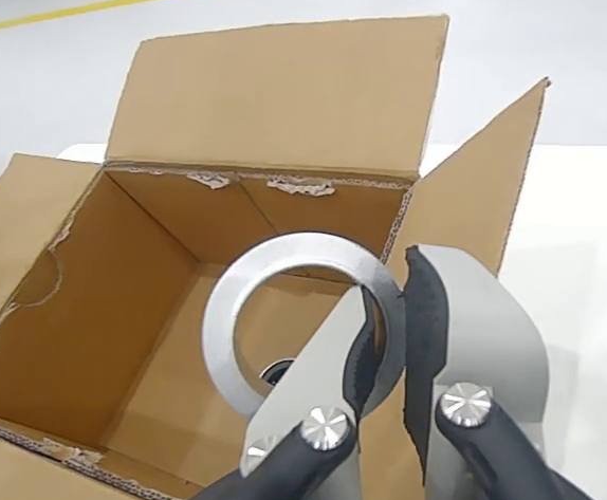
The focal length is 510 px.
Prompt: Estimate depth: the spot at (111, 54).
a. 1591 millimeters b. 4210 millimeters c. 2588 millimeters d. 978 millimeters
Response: c.

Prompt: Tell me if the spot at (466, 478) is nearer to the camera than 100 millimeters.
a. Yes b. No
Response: a.

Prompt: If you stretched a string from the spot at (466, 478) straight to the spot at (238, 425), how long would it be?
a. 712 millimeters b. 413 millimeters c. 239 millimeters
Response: b.

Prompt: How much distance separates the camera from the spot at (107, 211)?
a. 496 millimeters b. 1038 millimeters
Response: a.

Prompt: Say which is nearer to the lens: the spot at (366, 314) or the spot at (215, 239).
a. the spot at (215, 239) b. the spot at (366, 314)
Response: b.

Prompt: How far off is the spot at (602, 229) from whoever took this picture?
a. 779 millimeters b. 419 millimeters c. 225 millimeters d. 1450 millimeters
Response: b.

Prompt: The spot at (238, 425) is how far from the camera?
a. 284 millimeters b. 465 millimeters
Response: b.

